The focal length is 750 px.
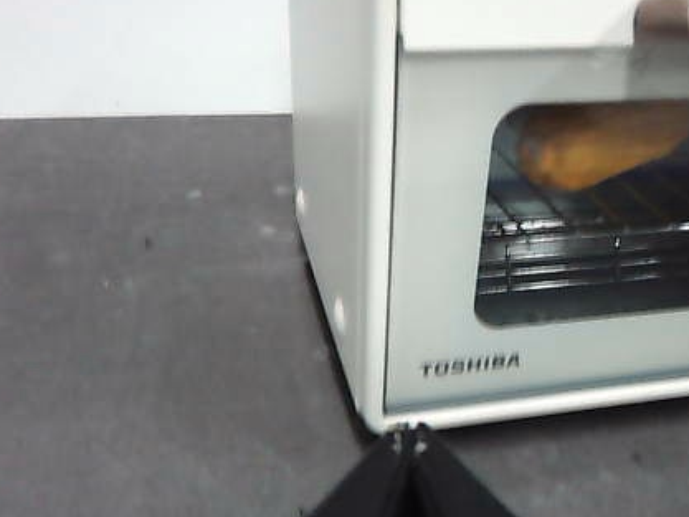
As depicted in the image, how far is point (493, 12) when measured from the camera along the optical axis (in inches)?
8.53

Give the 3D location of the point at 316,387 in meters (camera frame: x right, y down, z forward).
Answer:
(-0.013, 0.062, 0.357)

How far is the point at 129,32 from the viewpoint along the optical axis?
684 millimetres

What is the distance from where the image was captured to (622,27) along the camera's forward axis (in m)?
0.226

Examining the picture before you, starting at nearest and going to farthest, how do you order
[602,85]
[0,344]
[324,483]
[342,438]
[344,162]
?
1. [602,85]
2. [344,162]
3. [324,483]
4. [342,438]
5. [0,344]

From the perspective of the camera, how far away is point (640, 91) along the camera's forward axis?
0.238 m

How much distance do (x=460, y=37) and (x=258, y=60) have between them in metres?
0.518

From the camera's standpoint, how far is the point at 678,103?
0.249 metres

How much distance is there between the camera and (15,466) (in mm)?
313

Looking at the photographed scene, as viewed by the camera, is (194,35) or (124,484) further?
(194,35)

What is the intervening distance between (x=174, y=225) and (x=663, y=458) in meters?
0.340

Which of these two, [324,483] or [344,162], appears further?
[324,483]

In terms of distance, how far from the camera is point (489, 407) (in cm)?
29.3

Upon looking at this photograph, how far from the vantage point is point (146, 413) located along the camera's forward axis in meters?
0.342

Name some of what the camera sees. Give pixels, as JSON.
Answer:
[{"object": "wire rack", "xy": [612, 240]}]

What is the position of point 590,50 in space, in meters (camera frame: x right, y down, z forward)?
(0.075, -0.064, 0.228)

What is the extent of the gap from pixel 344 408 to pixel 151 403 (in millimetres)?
88

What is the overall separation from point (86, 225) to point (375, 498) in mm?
450
